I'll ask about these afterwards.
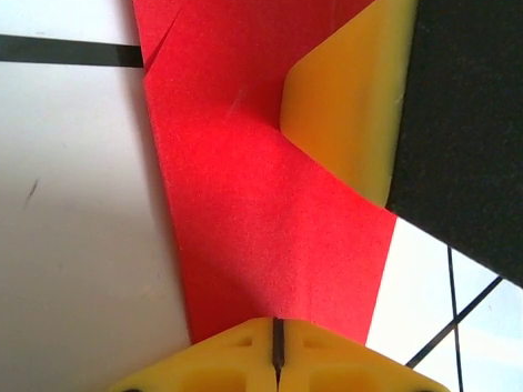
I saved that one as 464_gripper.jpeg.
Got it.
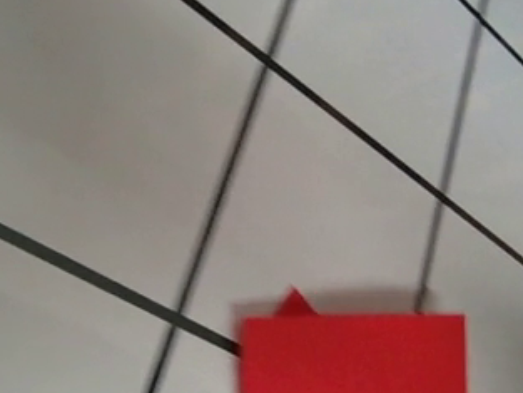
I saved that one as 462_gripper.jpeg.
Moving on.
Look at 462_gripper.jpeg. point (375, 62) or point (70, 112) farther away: point (375, 62)
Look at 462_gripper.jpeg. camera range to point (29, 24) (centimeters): 19
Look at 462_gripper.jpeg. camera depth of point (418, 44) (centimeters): 30
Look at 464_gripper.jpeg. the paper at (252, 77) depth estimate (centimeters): 10
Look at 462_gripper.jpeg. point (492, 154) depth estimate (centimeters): 32
